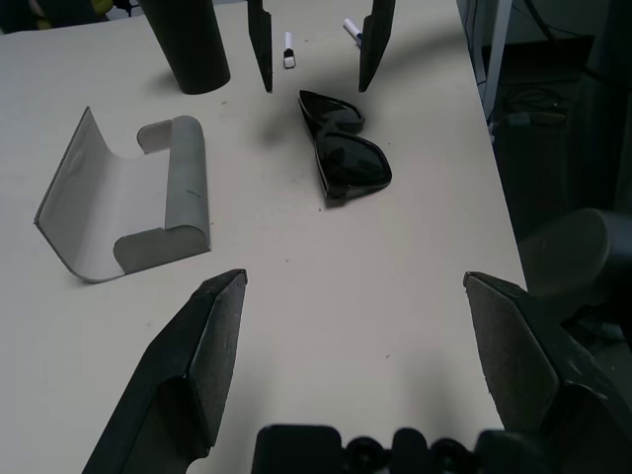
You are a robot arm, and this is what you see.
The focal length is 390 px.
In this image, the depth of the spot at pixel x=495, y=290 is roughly 10 cm.
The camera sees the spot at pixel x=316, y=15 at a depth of 57 cm.
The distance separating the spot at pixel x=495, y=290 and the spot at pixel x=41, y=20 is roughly 187 cm.
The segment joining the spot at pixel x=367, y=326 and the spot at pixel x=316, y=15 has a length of 54 cm.
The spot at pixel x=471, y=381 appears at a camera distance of 16 cm.
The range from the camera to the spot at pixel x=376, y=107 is 34 cm.
